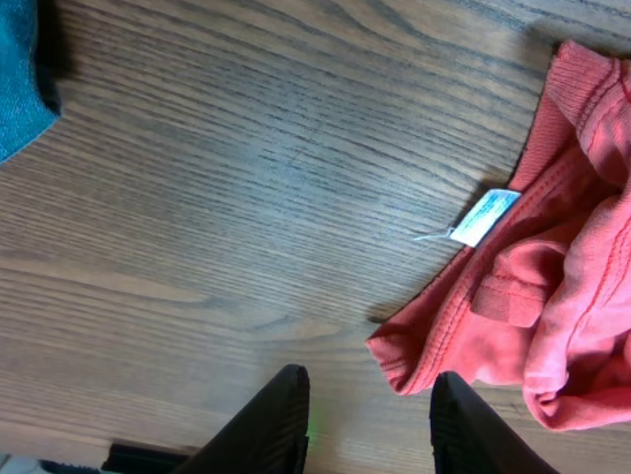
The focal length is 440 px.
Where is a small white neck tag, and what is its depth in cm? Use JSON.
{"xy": [498, 199], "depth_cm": 16.9}
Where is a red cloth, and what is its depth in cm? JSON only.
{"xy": [618, 303], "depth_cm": 14.9}
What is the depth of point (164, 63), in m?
0.143
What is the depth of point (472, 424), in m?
0.067
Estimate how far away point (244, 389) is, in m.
0.273
